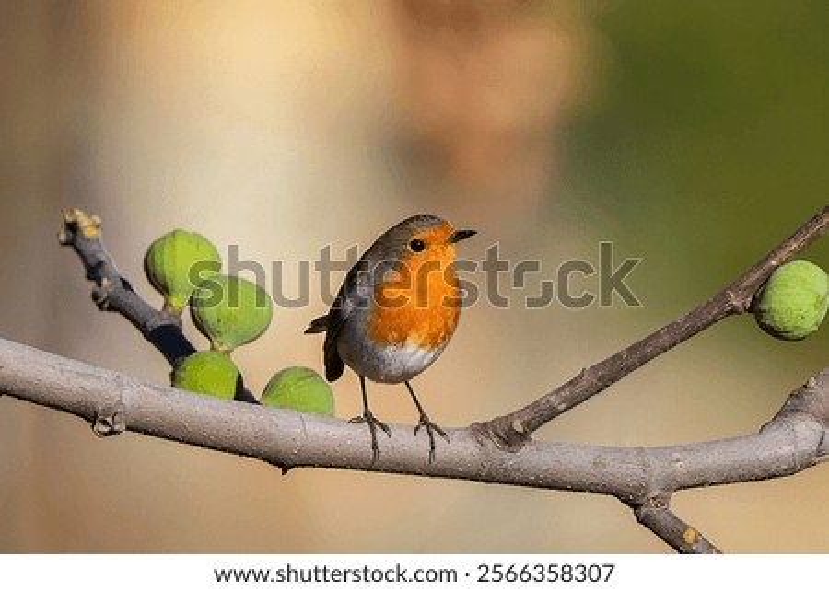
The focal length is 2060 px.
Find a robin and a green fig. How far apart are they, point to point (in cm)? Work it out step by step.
Robin: at (395, 313), depth ≈ 118.9 cm
Green fig: at (179, 266), depth ≈ 94.5 cm
Difference across the image ≈ 10.0 cm
Depth difference = 118.9 - 94.5 = 24.4 cm
Straight-line distance = √(difference across the image² + depth difference²) = √(10.0² + 24.4²) = 26.4 cm
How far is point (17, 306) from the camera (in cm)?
130.8
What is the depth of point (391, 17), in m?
1.439
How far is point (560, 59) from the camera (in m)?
1.489
